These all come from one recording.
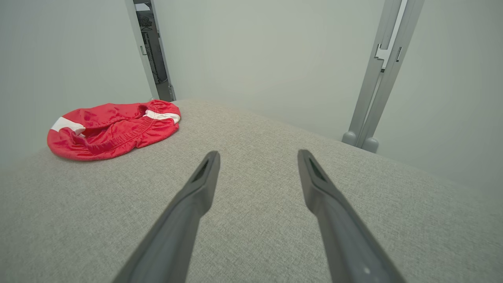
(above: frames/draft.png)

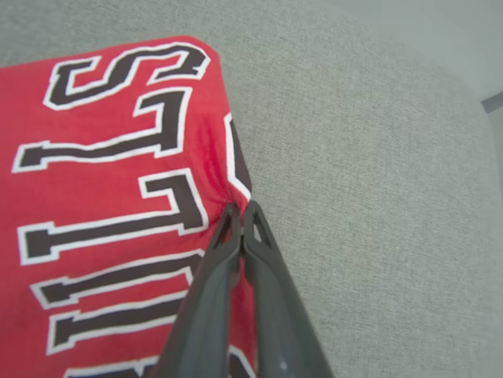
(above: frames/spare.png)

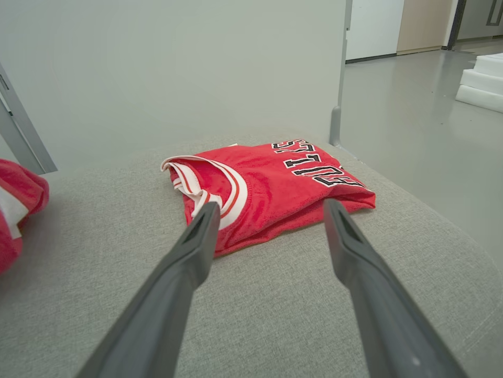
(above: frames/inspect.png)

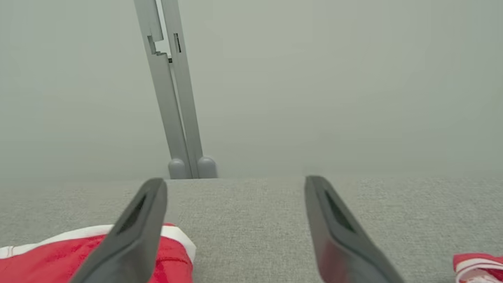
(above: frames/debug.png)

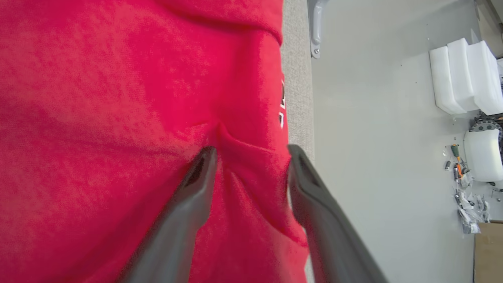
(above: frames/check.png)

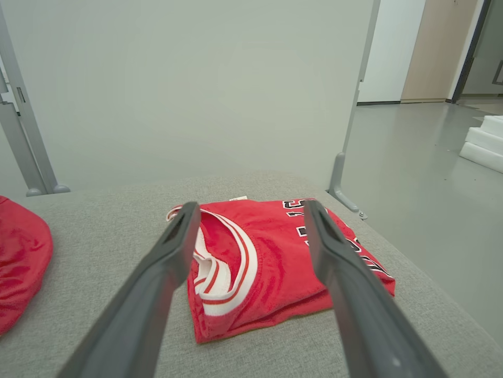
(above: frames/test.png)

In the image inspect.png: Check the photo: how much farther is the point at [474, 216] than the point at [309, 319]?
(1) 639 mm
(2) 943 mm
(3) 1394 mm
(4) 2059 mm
1
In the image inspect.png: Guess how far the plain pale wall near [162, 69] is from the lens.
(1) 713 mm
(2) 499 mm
1
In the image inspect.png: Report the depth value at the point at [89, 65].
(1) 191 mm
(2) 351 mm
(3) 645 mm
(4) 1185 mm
3
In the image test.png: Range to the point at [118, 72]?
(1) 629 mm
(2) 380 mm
1
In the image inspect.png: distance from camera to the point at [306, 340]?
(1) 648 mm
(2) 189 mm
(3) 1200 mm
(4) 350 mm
2
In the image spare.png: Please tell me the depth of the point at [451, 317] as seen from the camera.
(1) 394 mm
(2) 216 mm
2
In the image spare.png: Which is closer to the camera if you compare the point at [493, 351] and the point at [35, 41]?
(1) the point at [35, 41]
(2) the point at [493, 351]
1
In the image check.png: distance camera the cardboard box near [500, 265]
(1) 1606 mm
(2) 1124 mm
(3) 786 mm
1
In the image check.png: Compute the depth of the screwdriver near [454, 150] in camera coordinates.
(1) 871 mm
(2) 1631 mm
2
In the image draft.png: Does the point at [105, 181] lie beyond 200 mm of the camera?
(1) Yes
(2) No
1
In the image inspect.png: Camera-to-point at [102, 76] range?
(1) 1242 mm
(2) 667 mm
2
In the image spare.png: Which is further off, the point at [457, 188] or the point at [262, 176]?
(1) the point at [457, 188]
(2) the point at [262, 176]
1
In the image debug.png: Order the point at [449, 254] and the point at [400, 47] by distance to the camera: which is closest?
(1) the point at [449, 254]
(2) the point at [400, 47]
1
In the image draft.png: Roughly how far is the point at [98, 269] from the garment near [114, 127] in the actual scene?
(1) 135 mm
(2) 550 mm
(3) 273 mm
3
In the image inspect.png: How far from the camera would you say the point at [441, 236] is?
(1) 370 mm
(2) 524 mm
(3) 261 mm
3
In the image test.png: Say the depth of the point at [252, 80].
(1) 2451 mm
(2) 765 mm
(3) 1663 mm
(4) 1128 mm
2
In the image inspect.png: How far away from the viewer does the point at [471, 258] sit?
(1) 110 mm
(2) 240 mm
2
